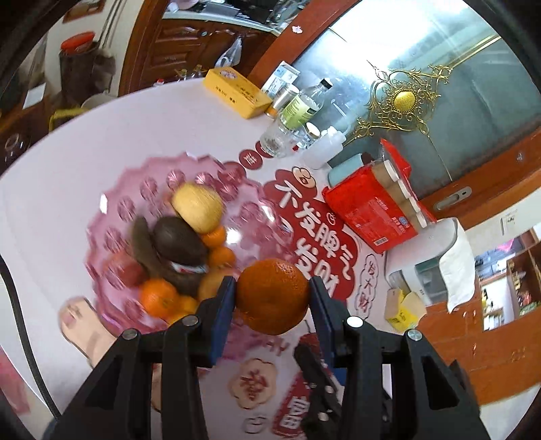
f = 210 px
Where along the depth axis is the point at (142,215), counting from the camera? 24.3 centimeters.
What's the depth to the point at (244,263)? 31.9 centimeters.
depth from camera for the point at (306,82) 52.0 centimeters.
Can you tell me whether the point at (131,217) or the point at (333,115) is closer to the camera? The point at (131,217).
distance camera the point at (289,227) 42.9 centimeters.
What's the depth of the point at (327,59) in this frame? 44.2 centimeters.
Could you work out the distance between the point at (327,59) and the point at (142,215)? 62.4 centimeters.
